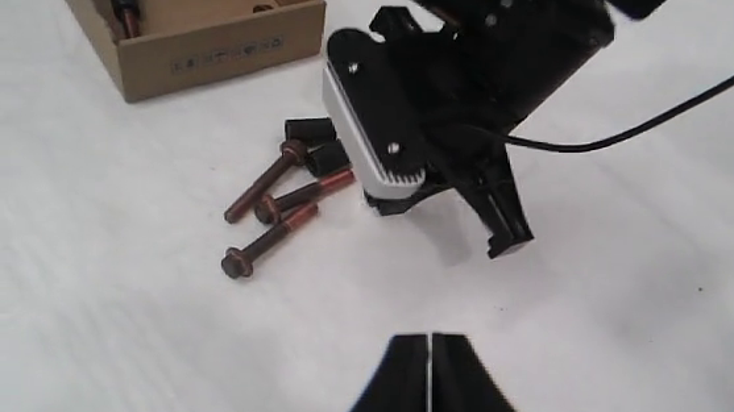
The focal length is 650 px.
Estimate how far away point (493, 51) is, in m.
0.276
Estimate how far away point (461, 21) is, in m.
0.272
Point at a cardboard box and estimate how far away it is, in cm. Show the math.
Pixel: (212, 50)
Edge pixels: (71, 11), (324, 11)
Size in the image = 324 - 71 = 253 px
Actual size ≈ 16.8 cm
Distance from the camera = focal length · actual size / size in the image = 650 · 16.8 / 253 = 43.2 cm
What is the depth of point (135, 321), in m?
0.348
